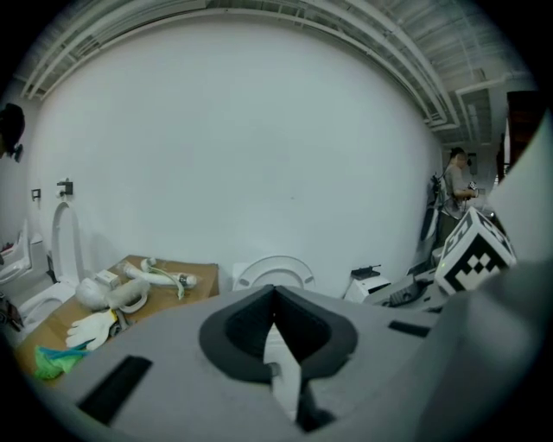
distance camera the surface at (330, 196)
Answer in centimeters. 74 centimeters.
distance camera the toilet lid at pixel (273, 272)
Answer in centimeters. 49 centimeters.
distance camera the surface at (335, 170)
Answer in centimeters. 72 centimeters.
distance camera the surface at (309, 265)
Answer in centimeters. 79 centimeters.
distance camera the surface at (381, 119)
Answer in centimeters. 74 centimeters.
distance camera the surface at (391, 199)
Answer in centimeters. 89 centimeters.
